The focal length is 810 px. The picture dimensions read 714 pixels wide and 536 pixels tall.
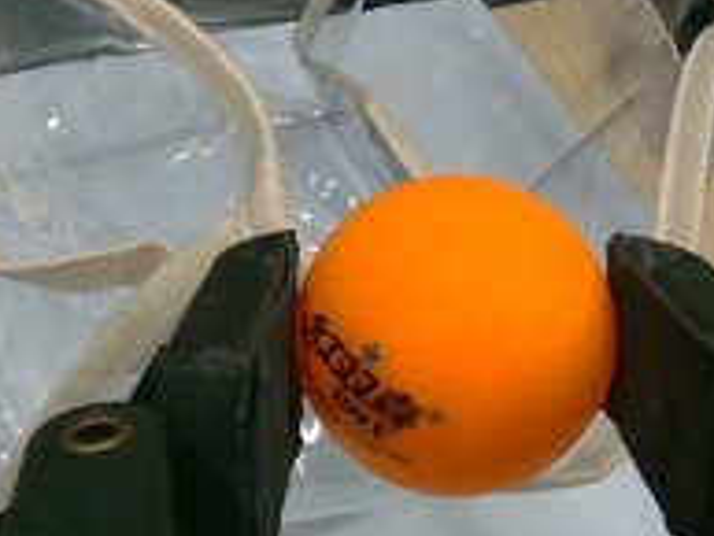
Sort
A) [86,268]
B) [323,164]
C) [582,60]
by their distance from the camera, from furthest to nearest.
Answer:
[582,60] → [323,164] → [86,268]

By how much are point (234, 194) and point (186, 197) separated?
2.3 cm

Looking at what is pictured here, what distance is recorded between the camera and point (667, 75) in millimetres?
201

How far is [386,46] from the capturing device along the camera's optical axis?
47.4 centimetres

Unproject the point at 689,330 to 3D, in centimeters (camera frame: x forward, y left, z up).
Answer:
(7.4, -3.1, -0.6)

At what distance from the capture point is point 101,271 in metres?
0.192

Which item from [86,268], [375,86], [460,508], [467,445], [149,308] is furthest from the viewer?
[375,86]

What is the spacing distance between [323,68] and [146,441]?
0.347 m

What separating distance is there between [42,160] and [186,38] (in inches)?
8.81

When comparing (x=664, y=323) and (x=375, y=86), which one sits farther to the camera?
(x=375, y=86)

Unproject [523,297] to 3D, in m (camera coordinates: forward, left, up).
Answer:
(0.074, -0.015, -0.003)

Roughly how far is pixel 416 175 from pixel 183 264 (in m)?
0.262

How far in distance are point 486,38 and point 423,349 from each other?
1.489 feet

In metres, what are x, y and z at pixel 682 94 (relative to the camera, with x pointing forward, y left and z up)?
(0.192, -0.079, 0.042)

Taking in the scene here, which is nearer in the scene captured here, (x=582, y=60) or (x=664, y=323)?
(x=664, y=323)

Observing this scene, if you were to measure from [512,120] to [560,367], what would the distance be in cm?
40.2

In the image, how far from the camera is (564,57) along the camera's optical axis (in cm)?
50.0

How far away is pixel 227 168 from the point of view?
0.403m

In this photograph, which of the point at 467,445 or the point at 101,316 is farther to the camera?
the point at 101,316

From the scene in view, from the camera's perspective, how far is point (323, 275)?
82mm

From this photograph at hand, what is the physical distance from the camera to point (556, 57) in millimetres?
499

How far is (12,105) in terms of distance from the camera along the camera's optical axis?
1.291ft

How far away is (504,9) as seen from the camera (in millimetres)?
516
